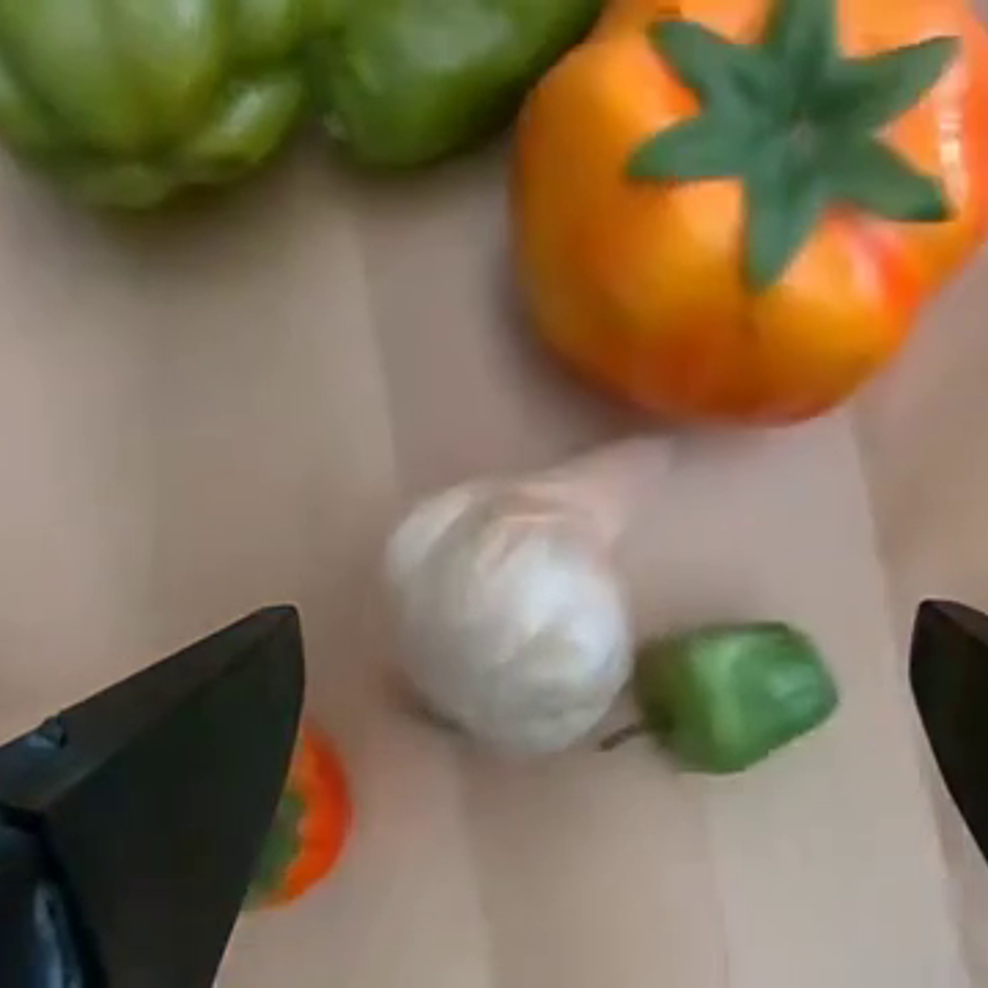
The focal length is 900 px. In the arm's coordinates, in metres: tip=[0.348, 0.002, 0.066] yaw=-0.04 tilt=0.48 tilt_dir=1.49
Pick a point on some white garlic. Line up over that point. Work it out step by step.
White garlic: at (503, 618)
Spot straight below the gripper: (589, 640)
Offset right in the image ≈ -0.013 m
Offset up in the image ≈ 0.003 m
Image right, in the arm's axes = (cos(yaw), sin(yaw)) = (cos(-0.04), sin(-0.04)) = (0.999, -0.040)
Image up, in the arm's axes = (-sin(yaw), cos(yaw)) = (0.040, 0.999)
Move = offset right · image right + offset up · image up = -0.013 · (0.999, -0.040) + 0.003 · (0.040, 0.999) = (-0.013, 0.004) m
Target = tip + move = (0.348, 0.002) + (-0.013, 0.004) = (0.335, 0.006) m
Length of the move = √((-0.013)² + 0.004²) = 0.014 m
Lined up already (within 0.02 m)? 0.014 < 0.02, so yes
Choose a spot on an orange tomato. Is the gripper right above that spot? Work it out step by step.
Orange tomato: at (758, 204)
Spot straight below the gripper: (589, 640)
Offset right in the image ≈ 0.023 m
Offset up in the image ≈ 0.062 m
Image right, in the arm's axes = (cos(yaw), sin(yaw)) = (cos(-0.04), sin(-0.04)) = (0.999, -0.040)
Image up, in the arm's axes = (-sin(yaw), cos(yaw)) = (0.040, 0.999)
Move = offset right · image right + offset up · image up = 0.023 · (0.999, -0.040) + 0.062 · (0.040, 0.999) = (0.025, 0.061) m
Target = tip + move = (0.348, 0.002) + (0.025, 0.061) = (0.373, 0.063) m
Length of the move = √(0.025² + 0.061²) = 0.066 m
Lined up (within 0.02 m)? 0.066 ≥ 0.02, so no
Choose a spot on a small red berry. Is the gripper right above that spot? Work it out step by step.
Small red berry: at (308, 808)
Spot straight below the gripper: (589, 640)
Offset right in the image ≈ -0.046 m
Offset up in the image ≈ -0.028 m
Image right, in the arm's axes = (cos(yaw), sin(yaw)) = (cos(-0.04), sin(-0.04)) = (0.999, -0.040)
Image up, in the arm's axes = (-sin(yaw), cos(yaw)) = (0.040, 0.999)
Move = offset right · image right + offset up · image up = -0.046 · (0.999, -0.040) + (-0.028) · (0.040, 0.999) = (-0.047, -0.026) m
Target = tip + move = (0.348, 0.002) + (-0.047, -0.026) = (0.301, -0.024) m
Length of the move = √((-0.047)² + (-0.026)²) = 0.054 m
Lined up (within 0.02 m)? 0.054 ≥ 0.02, so no
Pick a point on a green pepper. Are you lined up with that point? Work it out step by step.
Green pepper: at (237, 86)
Spot straight below the gripper: (589, 640)
Offset right in the image ≈ -0.057 m
Offset up in the image ≈ 0.090 m
Image right, in the arm's axes = (cos(yaw), sin(yaw)) = (cos(-0.04), sin(-0.04)) = (0.999, -0.040)
Image up, in the arm's axes = (-sin(yaw), cos(yaw)) = (0.040, 0.999)
Move = offset right · image right + offset up · image up = -0.057 · (0.999, -0.040) + 0.090 · (0.040, 0.999) = (-0.053, 0.092) m
Target = tip + move = (0.348, 0.002) + (-0.053, 0.092) = (0.295, 0.094) m
Length of the move = √((-0.053)² + 0.092²) = 0.106 m
Lined up (within 0.02 m)? 0.106 ≥ 0.02, so no
